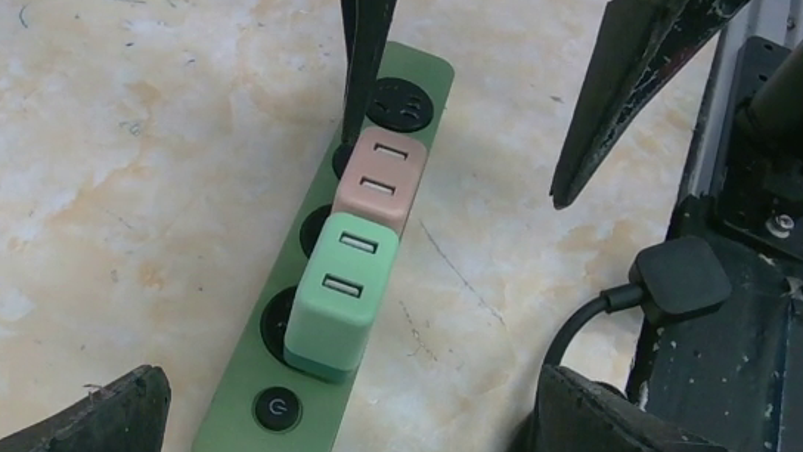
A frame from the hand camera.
### To push the green power strip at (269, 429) off the farther of the photo's left and right edges, which side of it do I poke, left or right?
left

### If a crop mistakenly cut the green power strip out of the photo, which half was removed, right or left?
left

